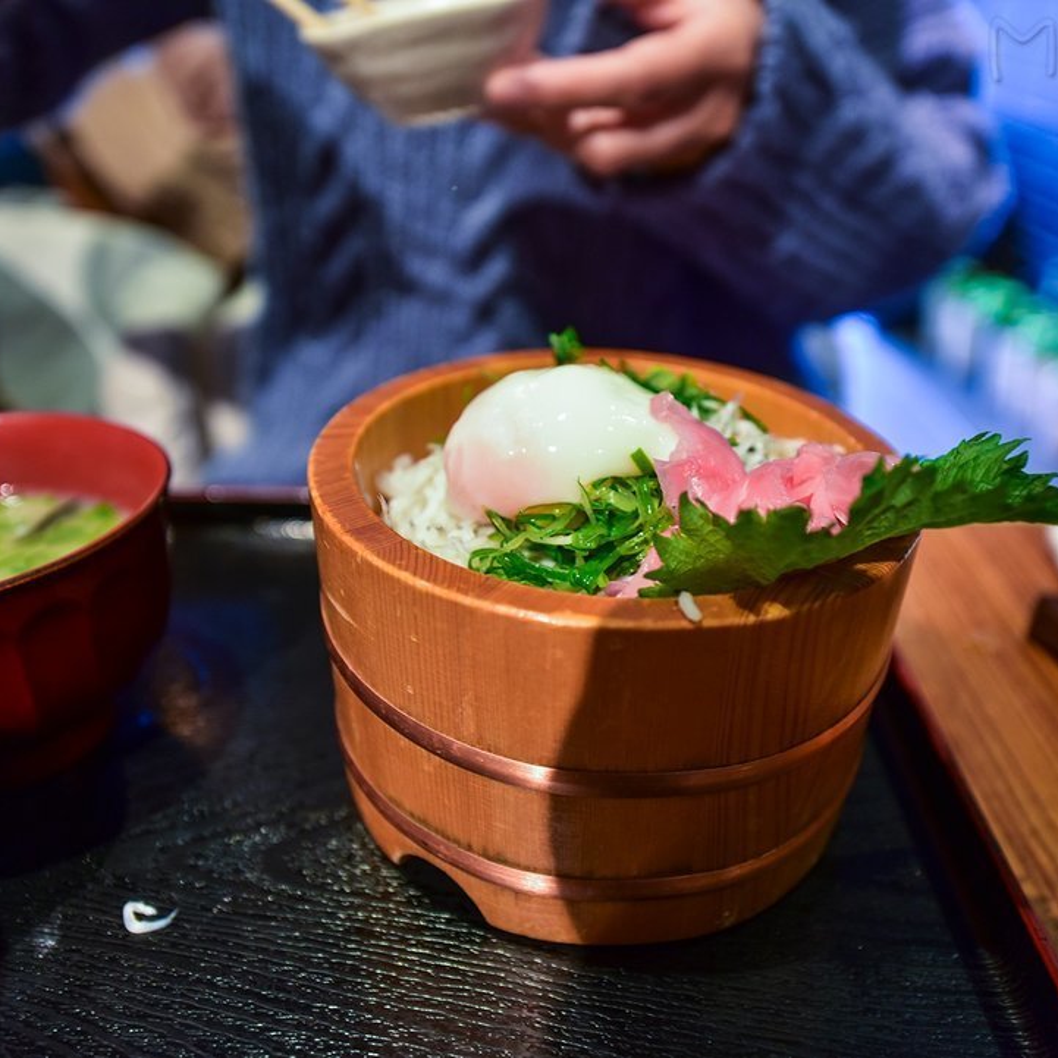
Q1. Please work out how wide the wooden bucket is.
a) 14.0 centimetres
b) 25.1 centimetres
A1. a

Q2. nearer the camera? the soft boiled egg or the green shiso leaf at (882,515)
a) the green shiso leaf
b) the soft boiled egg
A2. a

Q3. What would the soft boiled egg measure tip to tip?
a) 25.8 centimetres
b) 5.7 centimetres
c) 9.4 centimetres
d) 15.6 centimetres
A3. b

